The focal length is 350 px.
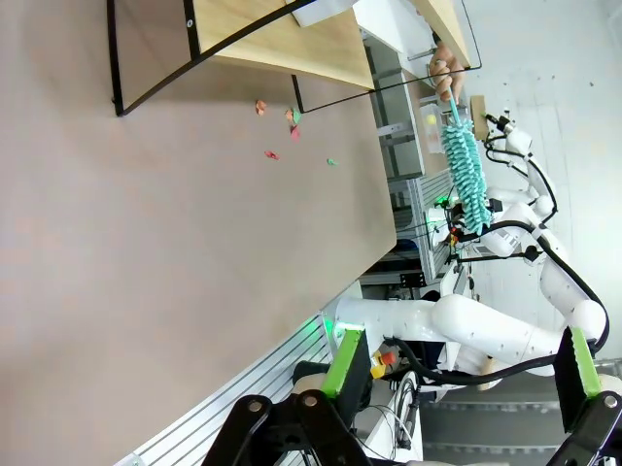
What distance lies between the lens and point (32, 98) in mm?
266
